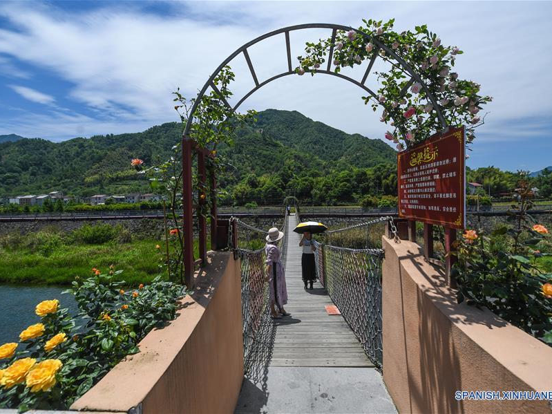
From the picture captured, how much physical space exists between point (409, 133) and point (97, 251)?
19446 mm

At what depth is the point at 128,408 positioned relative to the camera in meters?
0.76

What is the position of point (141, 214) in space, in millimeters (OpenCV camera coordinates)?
(-11032, 628, 24929)

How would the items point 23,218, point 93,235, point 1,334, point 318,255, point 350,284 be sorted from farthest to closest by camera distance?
point 23,218 > point 93,235 > point 1,334 > point 318,255 > point 350,284

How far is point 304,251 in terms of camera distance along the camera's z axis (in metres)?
5.27

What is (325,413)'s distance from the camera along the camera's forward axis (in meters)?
1.92

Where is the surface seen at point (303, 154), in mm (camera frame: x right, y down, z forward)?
(7128, -13355, 75732)

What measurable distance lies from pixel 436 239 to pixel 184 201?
5.33ft

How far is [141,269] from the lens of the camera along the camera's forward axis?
1363 cm

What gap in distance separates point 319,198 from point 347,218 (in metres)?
17.5

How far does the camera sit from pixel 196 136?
2107 mm

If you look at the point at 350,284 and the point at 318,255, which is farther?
the point at 318,255

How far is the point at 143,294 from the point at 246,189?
145ft

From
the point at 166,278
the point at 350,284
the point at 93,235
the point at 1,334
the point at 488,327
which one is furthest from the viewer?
the point at 93,235

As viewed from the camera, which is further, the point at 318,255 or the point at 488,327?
the point at 318,255

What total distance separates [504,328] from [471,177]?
1297 mm

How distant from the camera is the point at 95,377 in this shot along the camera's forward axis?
983 mm

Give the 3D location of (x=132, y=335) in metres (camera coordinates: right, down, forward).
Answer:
(-0.50, 0.45, 1.06)

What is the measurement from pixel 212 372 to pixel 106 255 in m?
17.5

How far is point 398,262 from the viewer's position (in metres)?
1.85

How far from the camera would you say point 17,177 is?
73.8m

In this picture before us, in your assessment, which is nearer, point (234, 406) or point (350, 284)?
point (234, 406)

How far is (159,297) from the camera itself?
1401mm
